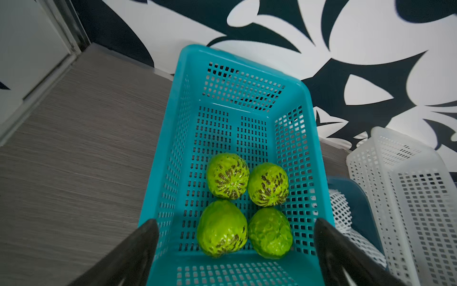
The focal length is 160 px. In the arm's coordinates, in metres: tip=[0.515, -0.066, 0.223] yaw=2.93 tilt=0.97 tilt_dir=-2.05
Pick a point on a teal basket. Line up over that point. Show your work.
Teal basket: pixel (291, 138)
Where the gripper would land: (190, 223)
Error right in the picture ≈ 0.184 m
Error up in the picture ≈ 0.146 m
Picture right, in the arm's axes = (cos(yaw), sin(yaw)) = (cos(2.93), sin(2.93)) = (-0.978, 0.210)
Picture up, in the arm's axes = (-sin(yaw), cos(yaw)) = (-0.210, -0.978)
Move = error right × picture right + error up × picture up = 0.184 × (-0.978, 0.210) + 0.146 × (-0.210, -0.978) = (-0.211, -0.104) m
New position = tip + move = (0.515, -0.066) + (-0.211, -0.104) = (0.304, -0.170) m
Length of the move = √((-0.211)² + (-0.104)²) = 0.235 m
Already lined up (within 0.02 m)? 0.235 ≥ 0.02, so no
